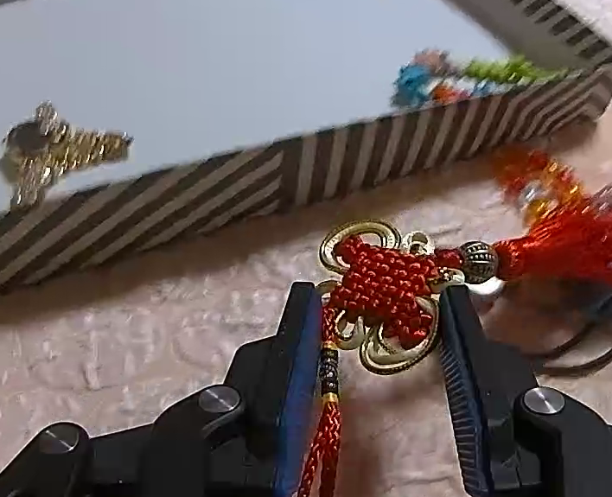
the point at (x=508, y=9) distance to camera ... 0.27 m
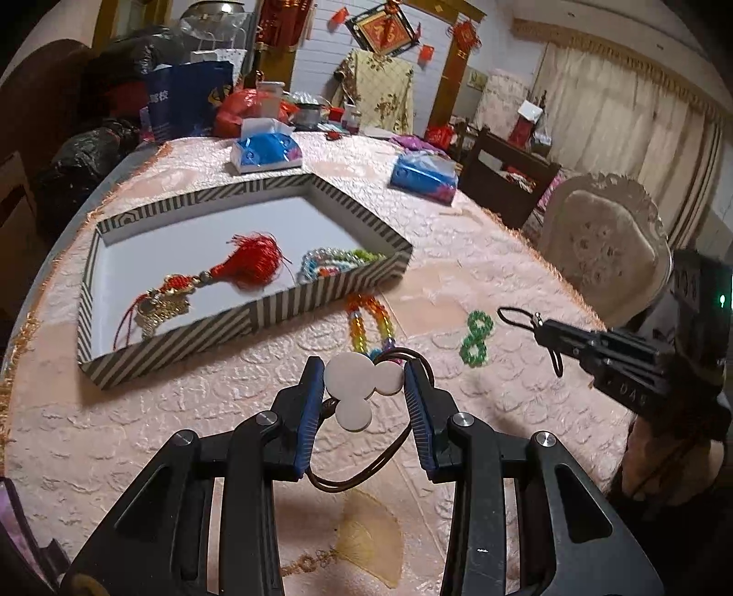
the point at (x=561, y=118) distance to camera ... 2.24 m
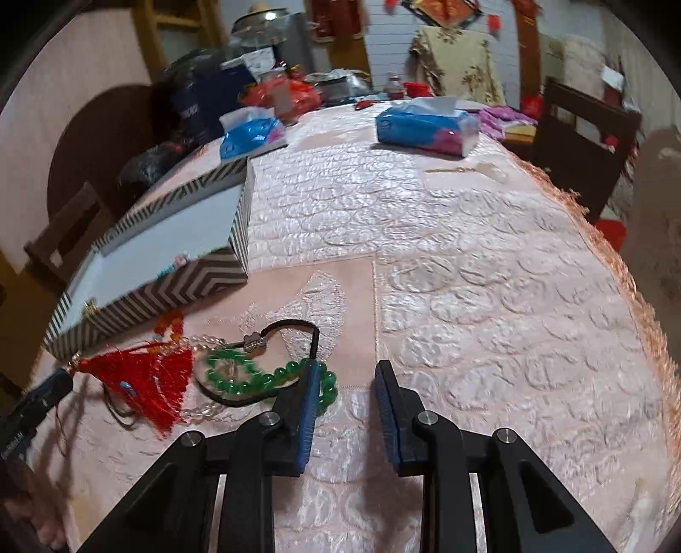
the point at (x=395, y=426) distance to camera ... 0.07 m
